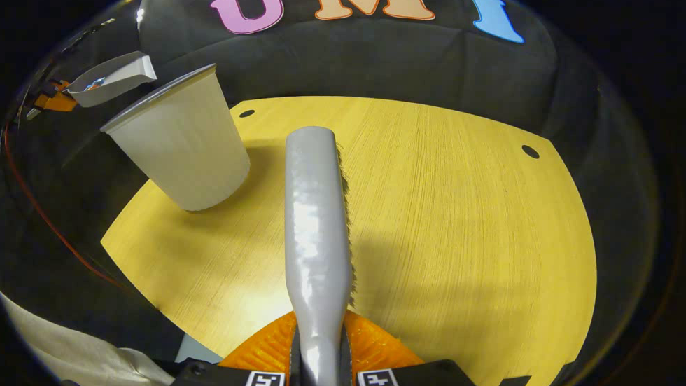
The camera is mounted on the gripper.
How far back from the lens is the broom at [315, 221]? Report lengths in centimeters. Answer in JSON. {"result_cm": 11}
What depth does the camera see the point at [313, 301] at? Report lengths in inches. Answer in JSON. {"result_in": 4}
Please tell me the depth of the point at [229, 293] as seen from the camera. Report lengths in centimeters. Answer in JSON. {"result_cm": 21}
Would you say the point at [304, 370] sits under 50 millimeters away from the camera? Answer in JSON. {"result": false}
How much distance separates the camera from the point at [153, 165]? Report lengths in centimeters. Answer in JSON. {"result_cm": 21}
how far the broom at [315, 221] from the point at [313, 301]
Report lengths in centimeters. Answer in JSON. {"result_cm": 4}
